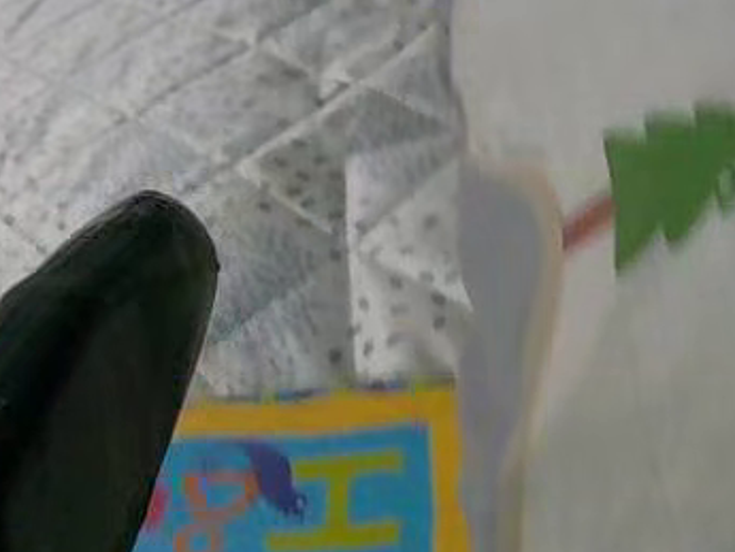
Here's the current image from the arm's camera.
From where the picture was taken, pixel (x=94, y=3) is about 27.4 inches away.
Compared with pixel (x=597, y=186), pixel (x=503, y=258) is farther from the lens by 1.5 inches.
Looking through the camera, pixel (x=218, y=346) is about 15.3 inches away.
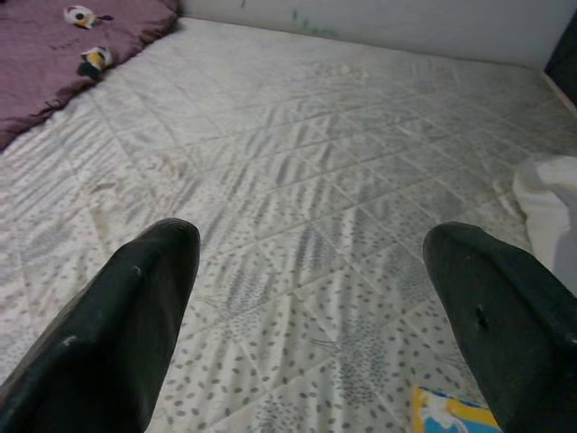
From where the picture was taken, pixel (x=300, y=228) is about 22.7 inches away.
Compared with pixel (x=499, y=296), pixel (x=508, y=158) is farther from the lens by 28.4 inches.
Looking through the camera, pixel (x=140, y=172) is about 25.6 inches away.
